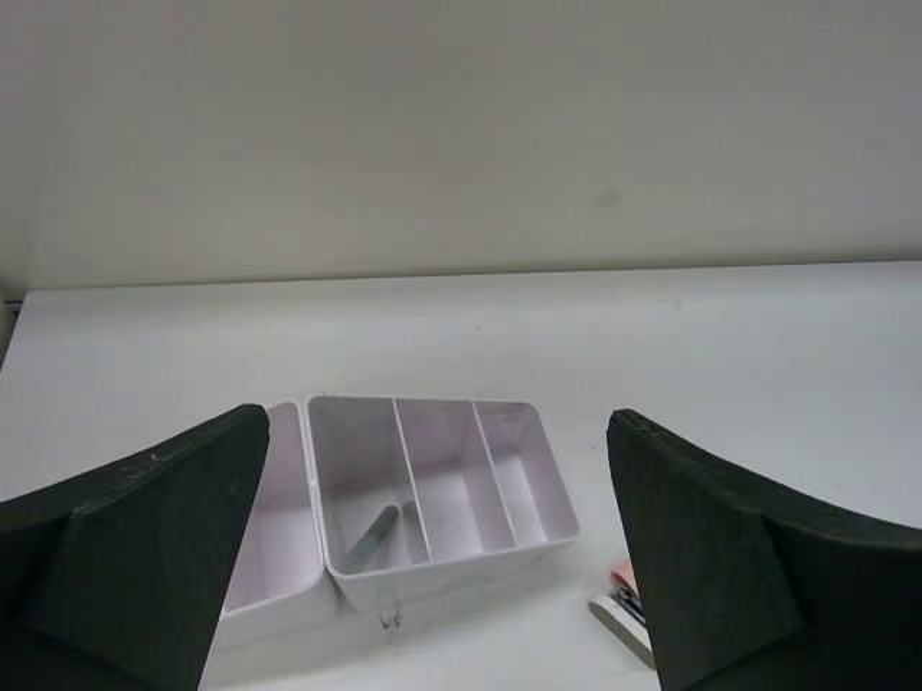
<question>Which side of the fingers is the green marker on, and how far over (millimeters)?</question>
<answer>45 left</answer>
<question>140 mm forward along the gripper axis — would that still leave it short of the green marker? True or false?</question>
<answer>False</answer>
